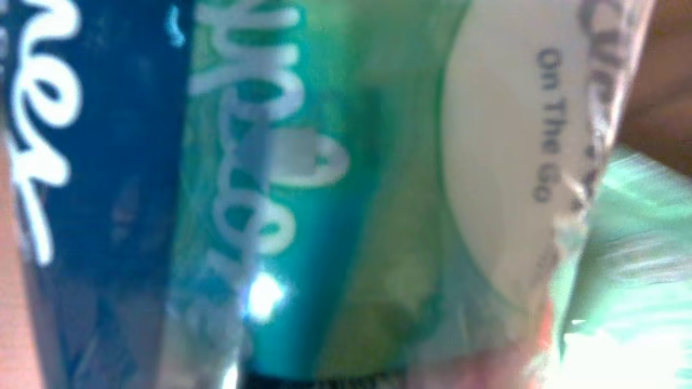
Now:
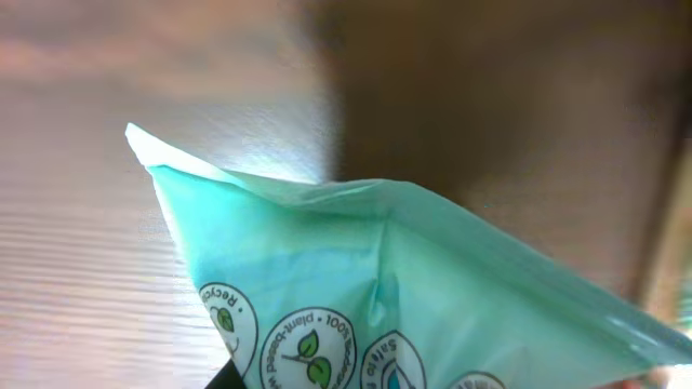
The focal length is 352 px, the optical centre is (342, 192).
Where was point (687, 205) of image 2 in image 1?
out of view
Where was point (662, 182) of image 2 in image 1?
out of view
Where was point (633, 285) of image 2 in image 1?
out of view
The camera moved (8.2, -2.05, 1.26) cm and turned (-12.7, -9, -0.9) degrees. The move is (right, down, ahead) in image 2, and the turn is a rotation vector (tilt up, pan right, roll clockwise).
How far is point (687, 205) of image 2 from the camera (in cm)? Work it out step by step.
Match in image 1: out of view, so can't triangulate
Depth ≈ 10.5 cm
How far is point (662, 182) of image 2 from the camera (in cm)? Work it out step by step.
Match in image 1: out of view, so can't triangulate
Depth ≈ 10.4 cm
